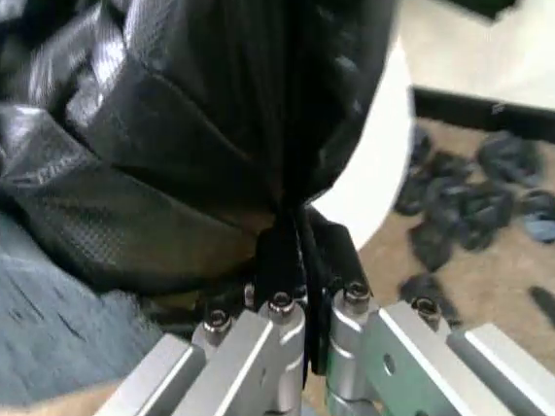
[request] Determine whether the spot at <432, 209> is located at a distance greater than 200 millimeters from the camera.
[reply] Yes.
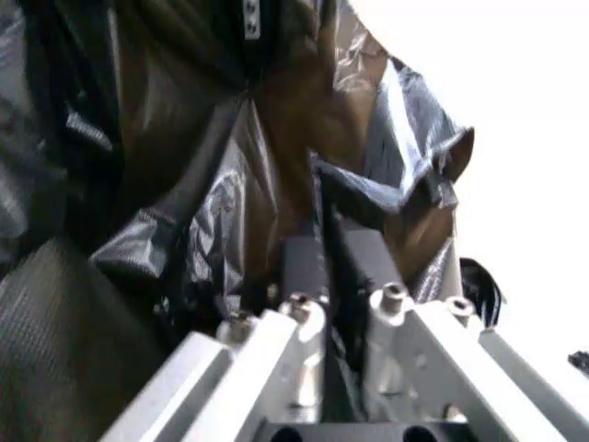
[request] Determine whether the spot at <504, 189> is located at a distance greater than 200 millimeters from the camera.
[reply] Yes.
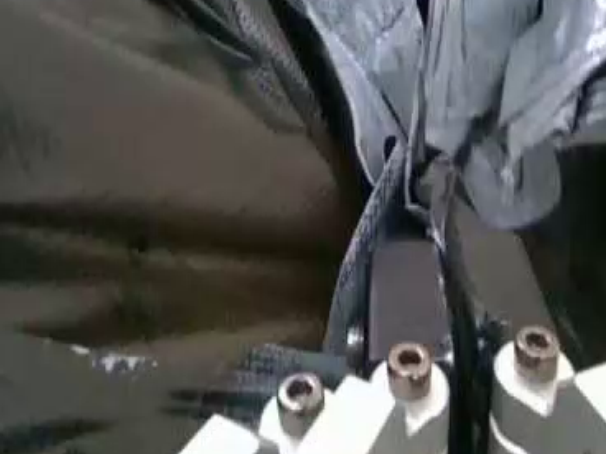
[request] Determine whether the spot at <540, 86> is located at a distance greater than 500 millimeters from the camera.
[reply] No.
